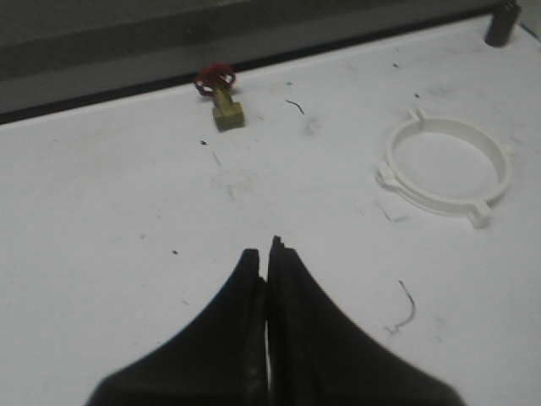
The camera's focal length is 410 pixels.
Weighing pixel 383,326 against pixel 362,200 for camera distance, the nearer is pixel 383,326.
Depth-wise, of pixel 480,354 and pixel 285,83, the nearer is pixel 480,354.
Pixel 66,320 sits 350 millimeters from the camera.
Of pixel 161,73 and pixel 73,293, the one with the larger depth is pixel 161,73.
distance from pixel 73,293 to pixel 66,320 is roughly 23 millimeters
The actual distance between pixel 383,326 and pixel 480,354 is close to 74 millimeters.
